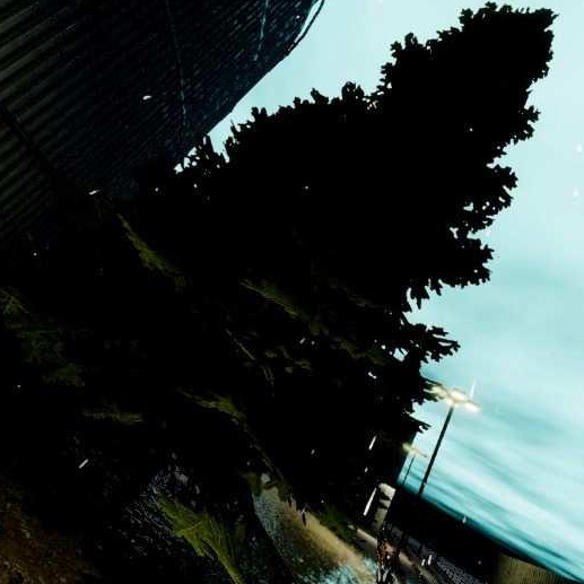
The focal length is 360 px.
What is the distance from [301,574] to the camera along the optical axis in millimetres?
8953

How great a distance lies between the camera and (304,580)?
8.74 meters

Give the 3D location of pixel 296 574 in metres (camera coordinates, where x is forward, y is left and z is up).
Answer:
(8.70, -0.14, -6.68)

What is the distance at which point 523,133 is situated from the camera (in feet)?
30.6

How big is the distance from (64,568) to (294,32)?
1343cm

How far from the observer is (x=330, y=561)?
41.8ft

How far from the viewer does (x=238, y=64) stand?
29.4 ft

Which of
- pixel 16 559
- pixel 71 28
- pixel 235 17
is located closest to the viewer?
pixel 16 559

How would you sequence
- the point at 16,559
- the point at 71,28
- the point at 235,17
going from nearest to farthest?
1. the point at 16,559
2. the point at 71,28
3. the point at 235,17

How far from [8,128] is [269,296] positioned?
4018mm

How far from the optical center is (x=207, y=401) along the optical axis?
4399 mm

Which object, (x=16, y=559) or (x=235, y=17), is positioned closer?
(x=16, y=559)

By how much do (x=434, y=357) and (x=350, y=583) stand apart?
10682mm

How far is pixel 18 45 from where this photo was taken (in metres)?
4.45

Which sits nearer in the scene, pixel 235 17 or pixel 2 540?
pixel 2 540

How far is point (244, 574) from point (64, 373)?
5026 millimetres

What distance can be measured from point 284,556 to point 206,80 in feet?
38.0

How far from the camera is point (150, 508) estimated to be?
639cm

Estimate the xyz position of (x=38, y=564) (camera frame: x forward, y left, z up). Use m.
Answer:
(3.73, 2.46, -2.66)

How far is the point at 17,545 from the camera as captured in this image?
3748mm

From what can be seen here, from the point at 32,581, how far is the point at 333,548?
51.2ft

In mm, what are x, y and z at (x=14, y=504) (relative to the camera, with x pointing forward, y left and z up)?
(4193, 3036, -2325)
